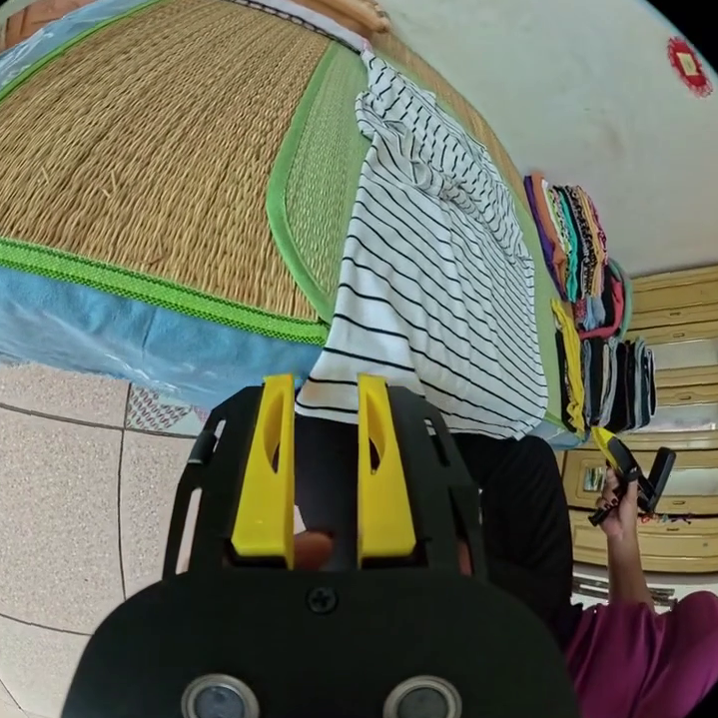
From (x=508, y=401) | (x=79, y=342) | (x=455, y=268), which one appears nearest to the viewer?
(x=79, y=342)

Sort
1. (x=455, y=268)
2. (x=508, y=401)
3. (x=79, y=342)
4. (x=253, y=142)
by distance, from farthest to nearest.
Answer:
(x=508, y=401) > (x=455, y=268) > (x=253, y=142) > (x=79, y=342)

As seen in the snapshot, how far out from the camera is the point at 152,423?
0.60m

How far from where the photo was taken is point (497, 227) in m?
0.60

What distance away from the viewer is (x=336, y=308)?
0.711ft

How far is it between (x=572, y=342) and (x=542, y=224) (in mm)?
535

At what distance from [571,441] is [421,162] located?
127.4 cm

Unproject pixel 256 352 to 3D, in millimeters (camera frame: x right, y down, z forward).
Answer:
(-77, -6, 204)

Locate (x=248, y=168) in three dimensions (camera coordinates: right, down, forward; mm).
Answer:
(-89, -167, 201)

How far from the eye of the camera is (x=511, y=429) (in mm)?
530

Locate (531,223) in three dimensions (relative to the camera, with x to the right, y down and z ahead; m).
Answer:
(0.730, -0.574, 1.000)

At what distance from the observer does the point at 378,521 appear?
0.07 m

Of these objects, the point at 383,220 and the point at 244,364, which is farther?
the point at 383,220

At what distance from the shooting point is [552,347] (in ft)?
2.82

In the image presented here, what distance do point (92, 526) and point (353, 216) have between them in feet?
2.92

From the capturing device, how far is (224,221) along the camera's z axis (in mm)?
181

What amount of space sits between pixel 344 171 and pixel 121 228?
231 millimetres

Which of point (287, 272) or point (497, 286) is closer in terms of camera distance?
point (287, 272)

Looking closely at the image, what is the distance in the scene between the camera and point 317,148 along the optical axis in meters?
0.25

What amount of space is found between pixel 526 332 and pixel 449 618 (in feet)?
2.34

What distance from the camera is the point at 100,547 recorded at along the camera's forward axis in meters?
0.42

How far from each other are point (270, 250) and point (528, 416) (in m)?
0.60
